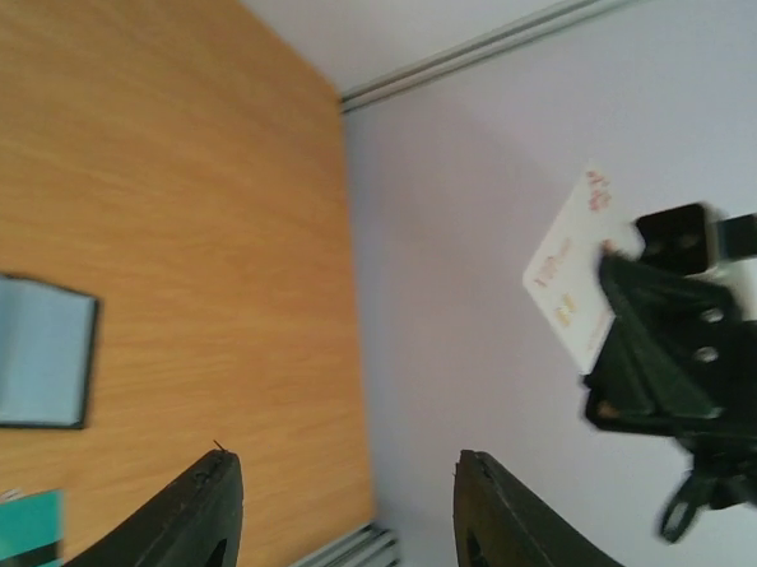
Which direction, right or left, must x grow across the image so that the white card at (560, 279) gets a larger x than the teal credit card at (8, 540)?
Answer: right
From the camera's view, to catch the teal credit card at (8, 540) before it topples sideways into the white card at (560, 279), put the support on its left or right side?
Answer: right
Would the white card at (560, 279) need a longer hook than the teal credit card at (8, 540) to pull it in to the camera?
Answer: no
